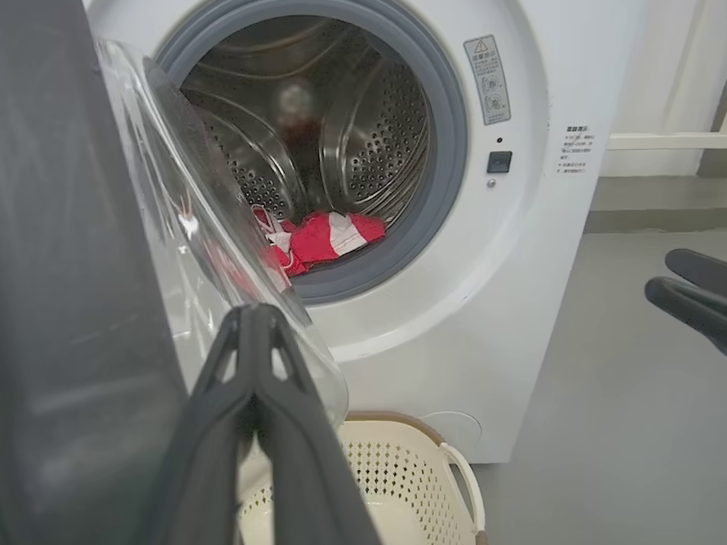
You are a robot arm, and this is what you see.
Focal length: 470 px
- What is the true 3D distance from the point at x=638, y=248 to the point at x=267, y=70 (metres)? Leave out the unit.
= 1.183
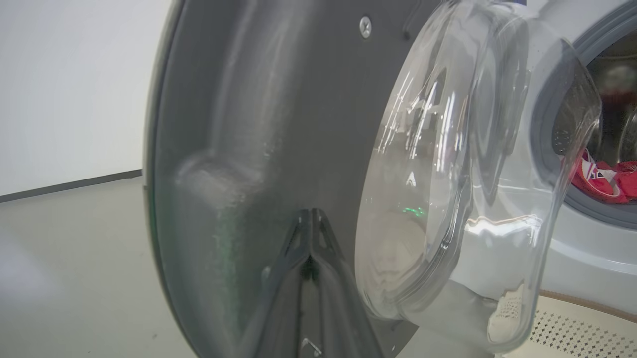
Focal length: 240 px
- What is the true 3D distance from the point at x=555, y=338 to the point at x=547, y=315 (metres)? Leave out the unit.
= 0.065
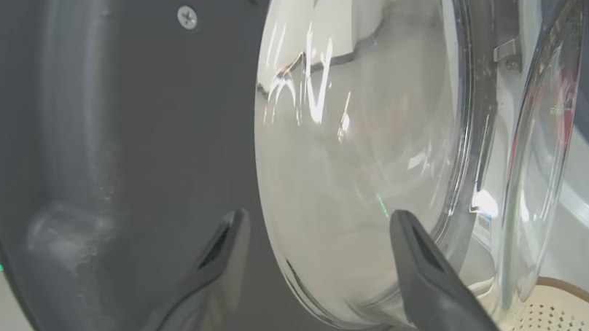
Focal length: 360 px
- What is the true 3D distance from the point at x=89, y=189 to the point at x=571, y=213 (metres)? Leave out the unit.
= 0.513
